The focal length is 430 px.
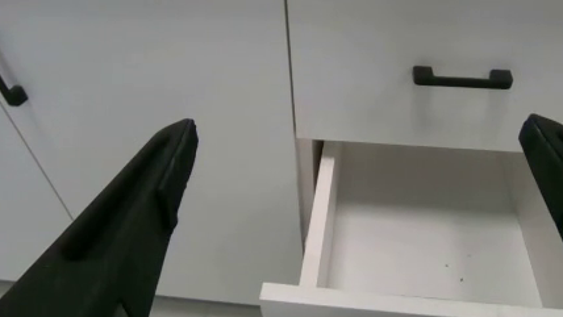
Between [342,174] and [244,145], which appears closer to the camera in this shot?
[244,145]

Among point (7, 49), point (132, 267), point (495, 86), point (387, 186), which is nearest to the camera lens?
point (132, 267)

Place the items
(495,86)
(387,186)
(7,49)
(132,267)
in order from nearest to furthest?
(132,267) < (495,86) < (7,49) < (387,186)

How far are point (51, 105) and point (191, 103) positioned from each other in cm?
18.8

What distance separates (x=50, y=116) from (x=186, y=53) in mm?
228

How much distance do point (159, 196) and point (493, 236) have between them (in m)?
0.609

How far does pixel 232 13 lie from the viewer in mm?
445

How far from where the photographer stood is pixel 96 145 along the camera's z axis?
613mm

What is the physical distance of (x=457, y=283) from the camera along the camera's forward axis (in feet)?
1.826

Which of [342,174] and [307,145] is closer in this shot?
[307,145]

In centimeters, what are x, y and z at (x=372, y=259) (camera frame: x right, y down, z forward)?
(12.9, 14.2, 59.6)

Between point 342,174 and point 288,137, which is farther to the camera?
point 342,174

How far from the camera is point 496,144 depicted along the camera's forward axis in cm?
48.8

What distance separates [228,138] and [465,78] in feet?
0.960

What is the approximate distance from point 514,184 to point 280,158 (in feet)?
1.208

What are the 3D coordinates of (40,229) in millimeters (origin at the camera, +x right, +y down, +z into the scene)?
(-403, 120, 779)

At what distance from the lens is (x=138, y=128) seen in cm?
57.7

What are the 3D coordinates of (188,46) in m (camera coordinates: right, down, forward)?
(-0.098, -0.120, 0.481)

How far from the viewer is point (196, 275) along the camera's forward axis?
787mm

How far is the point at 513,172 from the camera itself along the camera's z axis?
63.9 centimetres

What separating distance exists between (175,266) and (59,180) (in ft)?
0.762

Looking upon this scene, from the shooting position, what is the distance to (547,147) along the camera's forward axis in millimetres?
106

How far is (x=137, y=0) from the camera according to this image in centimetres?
45.8
